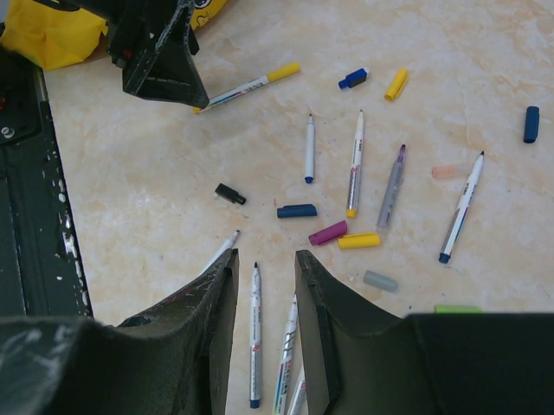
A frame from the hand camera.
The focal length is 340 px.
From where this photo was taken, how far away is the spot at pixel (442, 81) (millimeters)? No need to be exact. 403
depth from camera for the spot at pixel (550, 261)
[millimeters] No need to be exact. 332
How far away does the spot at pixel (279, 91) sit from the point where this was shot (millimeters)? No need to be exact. 417
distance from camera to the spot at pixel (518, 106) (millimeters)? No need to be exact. 385
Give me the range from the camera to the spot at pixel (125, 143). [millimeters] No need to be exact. 413
